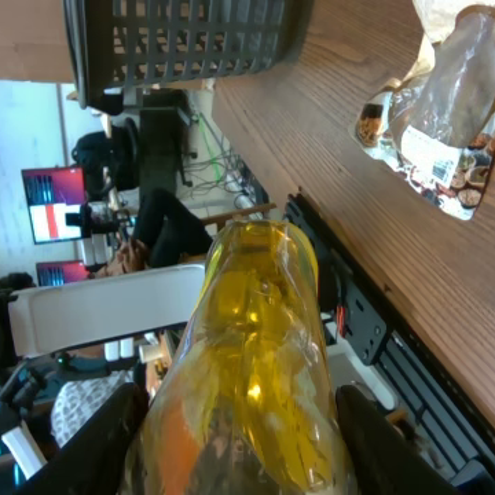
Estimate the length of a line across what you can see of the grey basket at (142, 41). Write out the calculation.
Actual size: about 25.2 cm
Opposite edges: (72, 53), (281, 53)
Size in pixels = 281 - 72 = 209 px
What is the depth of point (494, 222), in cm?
34.7
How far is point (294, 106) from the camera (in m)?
0.622
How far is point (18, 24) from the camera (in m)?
0.753
